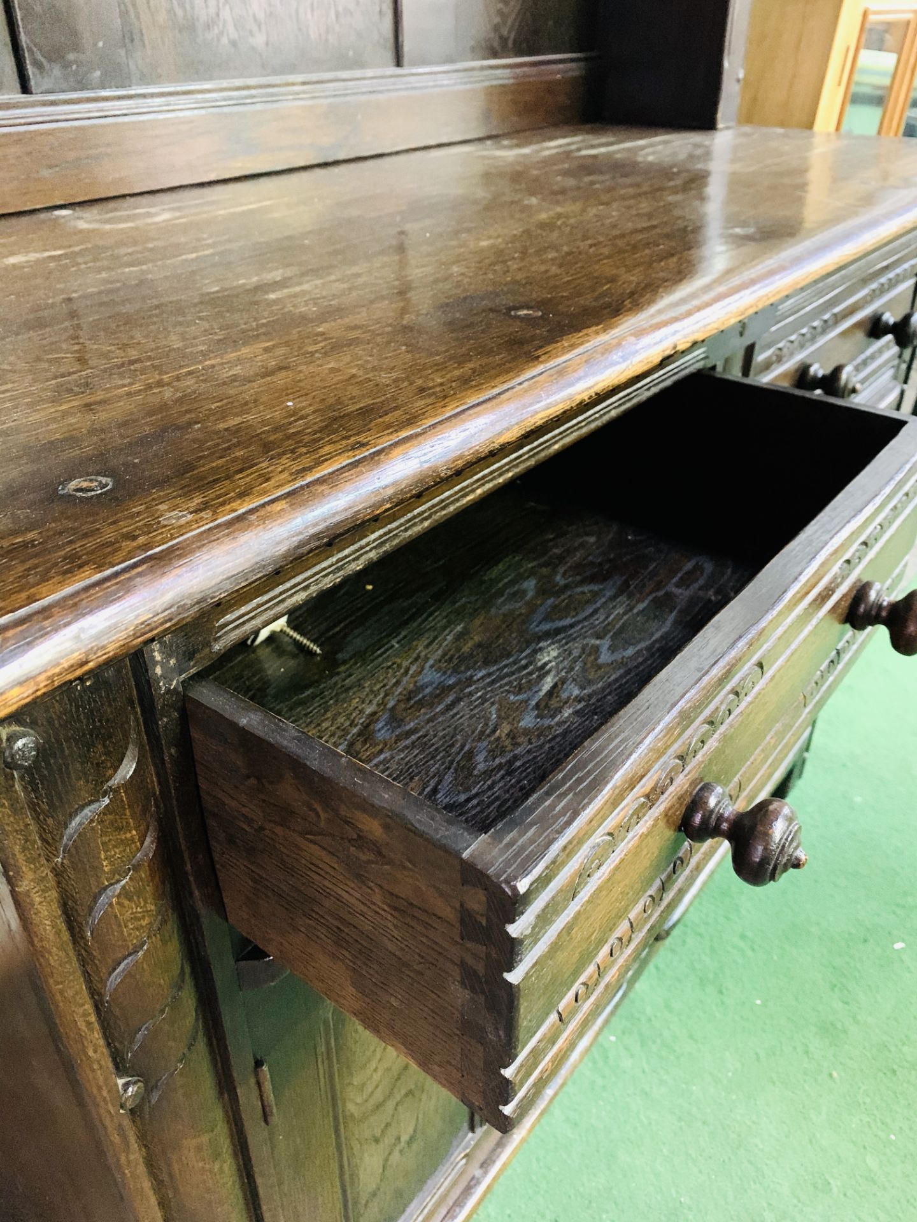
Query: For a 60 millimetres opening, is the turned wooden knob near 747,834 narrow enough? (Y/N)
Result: Y
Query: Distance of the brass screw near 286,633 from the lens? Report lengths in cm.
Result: Around 70.3 centimetres.
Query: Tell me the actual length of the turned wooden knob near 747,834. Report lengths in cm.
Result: I'd guess 5.1 centimetres.
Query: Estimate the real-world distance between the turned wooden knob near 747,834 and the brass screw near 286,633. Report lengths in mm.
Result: It's about 265 millimetres.
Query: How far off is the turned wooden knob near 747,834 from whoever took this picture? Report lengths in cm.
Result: It's 54.3 centimetres away.
